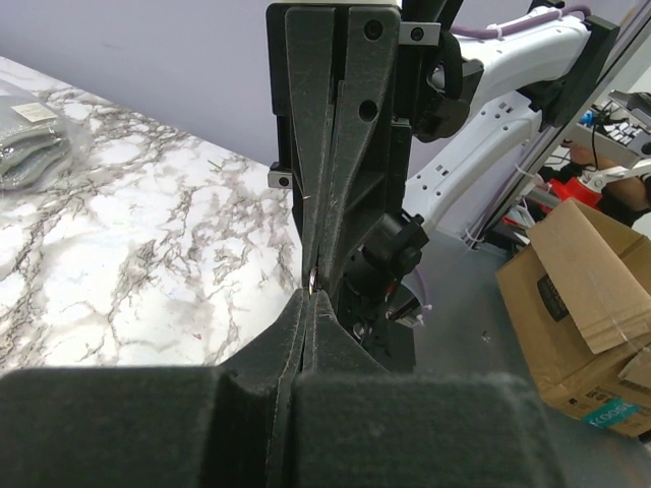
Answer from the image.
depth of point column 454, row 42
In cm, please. It's 28.3 centimeters away.
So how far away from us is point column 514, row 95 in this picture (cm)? Looks like 47.2 centimeters.
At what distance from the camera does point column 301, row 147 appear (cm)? Depth: 17.3 centimeters.
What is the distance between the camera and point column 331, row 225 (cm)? Depth: 16.3 centimeters.
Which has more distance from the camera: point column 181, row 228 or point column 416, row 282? Point column 416, row 282 is more distant.
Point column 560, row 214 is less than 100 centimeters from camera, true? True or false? true
